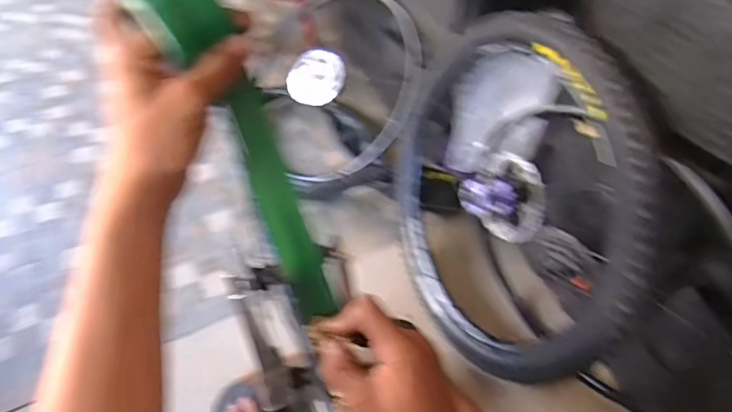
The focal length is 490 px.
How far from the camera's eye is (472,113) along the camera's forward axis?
3.770 feet

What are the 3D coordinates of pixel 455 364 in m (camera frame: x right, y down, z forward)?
(0.201, 0.360, 1.147)

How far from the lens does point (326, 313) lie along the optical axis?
0.406 metres

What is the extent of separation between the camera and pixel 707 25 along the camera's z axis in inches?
24.47

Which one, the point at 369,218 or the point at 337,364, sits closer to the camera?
the point at 337,364

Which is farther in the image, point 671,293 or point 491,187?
point 491,187

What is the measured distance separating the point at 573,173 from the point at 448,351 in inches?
19.16

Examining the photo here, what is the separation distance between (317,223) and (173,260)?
1.301ft

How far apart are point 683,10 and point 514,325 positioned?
76.9cm

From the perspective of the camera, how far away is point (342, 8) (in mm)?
1646

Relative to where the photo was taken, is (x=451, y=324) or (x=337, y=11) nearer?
(x=451, y=324)

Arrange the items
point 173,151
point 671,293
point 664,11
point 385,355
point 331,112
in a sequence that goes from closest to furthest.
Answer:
point 173,151
point 385,355
point 664,11
point 671,293
point 331,112

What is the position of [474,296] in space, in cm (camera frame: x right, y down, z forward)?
(26.9, 22.6, 125.2)

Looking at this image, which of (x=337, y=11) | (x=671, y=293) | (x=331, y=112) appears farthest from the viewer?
(x=337, y=11)

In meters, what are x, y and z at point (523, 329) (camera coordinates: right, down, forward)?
(0.365, 0.287, 1.180)

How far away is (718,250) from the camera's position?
712mm

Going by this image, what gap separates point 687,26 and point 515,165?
1.274ft

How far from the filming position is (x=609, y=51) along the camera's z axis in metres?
0.748

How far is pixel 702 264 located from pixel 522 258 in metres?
0.526

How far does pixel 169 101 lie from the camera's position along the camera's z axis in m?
0.282

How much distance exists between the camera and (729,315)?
0.743m

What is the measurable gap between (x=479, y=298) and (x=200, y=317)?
0.700 metres

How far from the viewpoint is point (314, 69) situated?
1377mm
